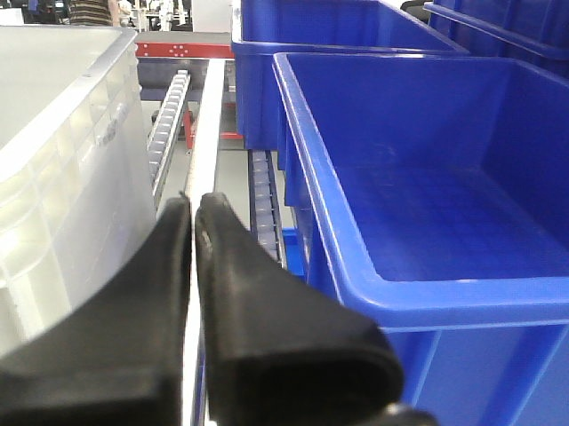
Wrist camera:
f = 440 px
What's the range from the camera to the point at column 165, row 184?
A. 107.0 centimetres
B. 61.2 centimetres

B. 61.2 centimetres

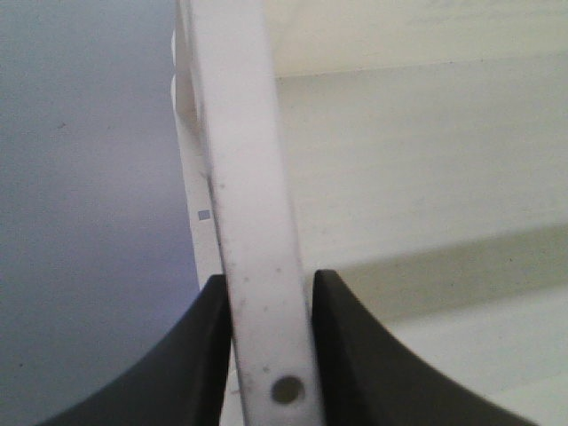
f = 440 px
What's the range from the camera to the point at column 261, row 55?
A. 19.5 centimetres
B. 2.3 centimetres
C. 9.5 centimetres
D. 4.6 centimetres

C. 9.5 centimetres

